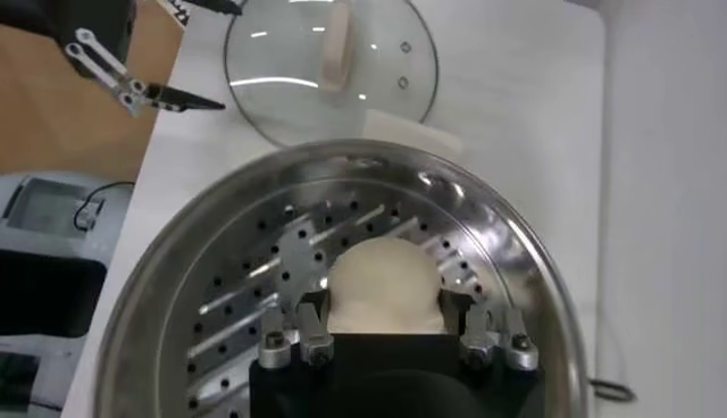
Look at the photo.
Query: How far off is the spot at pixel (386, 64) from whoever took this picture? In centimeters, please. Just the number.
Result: 50.9
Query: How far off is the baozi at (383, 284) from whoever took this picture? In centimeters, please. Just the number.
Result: 22.0
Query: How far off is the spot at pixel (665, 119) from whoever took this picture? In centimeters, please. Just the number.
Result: 45.3
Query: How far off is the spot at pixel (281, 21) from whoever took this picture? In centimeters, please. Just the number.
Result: 50.2
